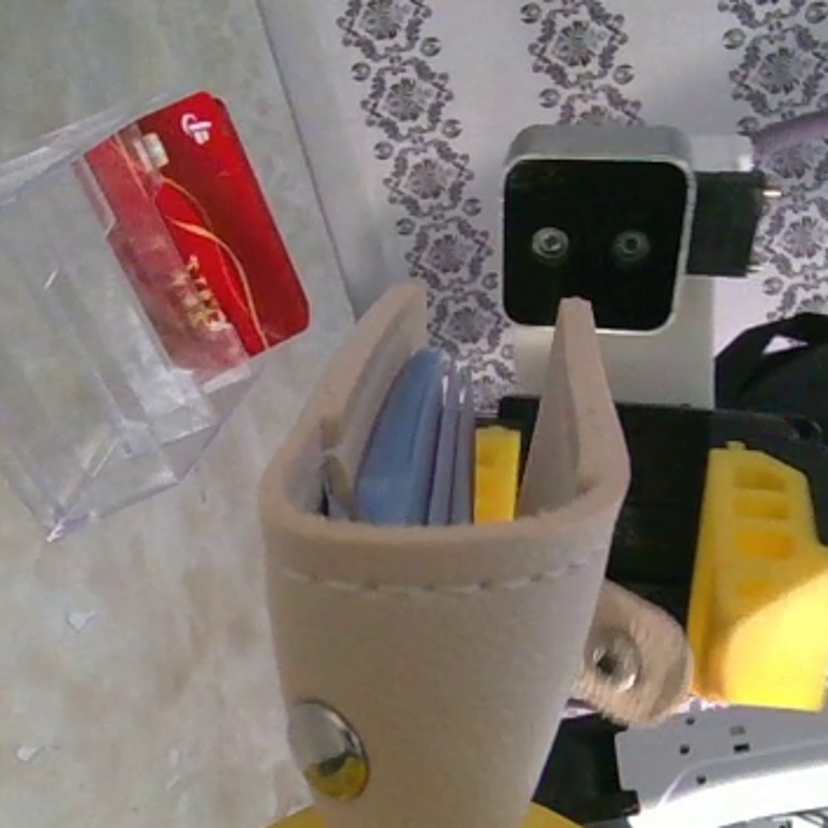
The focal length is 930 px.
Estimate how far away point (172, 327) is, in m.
0.337
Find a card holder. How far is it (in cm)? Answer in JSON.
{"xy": [430, 643], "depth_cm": 5.4}
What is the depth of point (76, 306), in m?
0.326
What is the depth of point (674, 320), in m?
0.219
